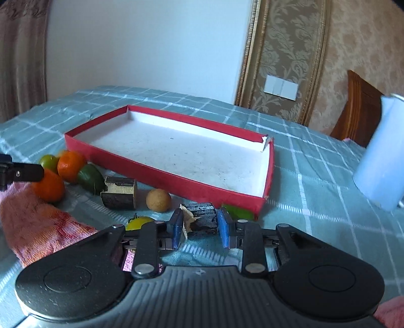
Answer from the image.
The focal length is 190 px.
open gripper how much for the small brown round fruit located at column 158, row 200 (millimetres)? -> Looks like 27 mm.
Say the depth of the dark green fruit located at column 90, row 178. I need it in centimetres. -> About 19.5 cm from the camera.
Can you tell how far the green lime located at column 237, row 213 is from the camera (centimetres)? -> About 19.3 cm from the camera.
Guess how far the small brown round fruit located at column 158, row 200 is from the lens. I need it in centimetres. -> Its depth is about 18.9 cm.
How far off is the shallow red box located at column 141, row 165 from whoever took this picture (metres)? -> 0.210 m or so.
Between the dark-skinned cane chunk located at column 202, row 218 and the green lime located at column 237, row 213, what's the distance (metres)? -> Just about 0.069 m.
